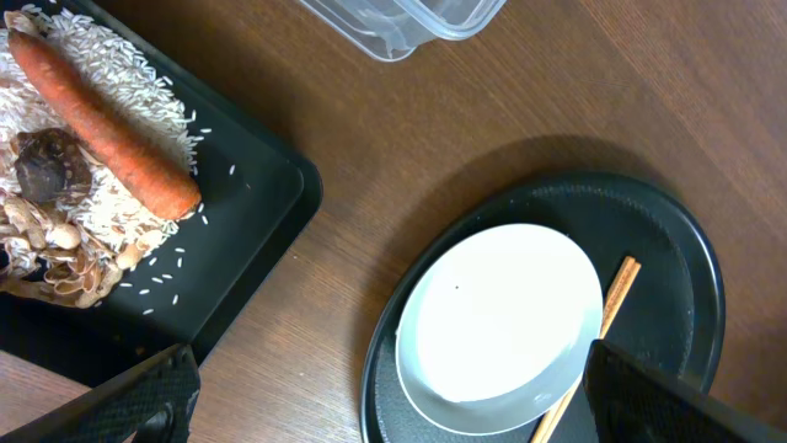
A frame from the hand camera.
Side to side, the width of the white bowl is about seven inches.
